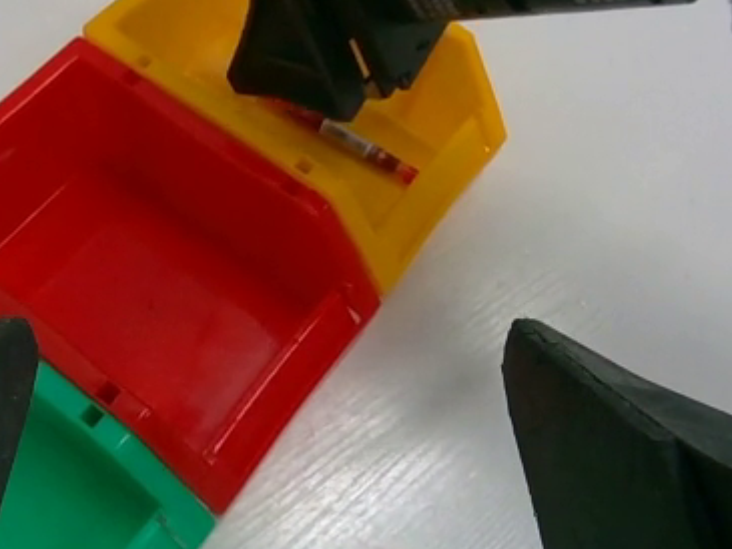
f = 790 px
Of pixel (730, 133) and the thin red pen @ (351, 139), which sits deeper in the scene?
pixel (730, 133)
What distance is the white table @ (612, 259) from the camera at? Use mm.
430 mm
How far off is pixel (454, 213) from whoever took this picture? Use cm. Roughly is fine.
42 cm
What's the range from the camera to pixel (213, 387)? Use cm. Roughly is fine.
36 cm
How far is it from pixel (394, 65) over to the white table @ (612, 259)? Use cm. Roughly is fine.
19 cm
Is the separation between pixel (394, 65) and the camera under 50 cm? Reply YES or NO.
YES
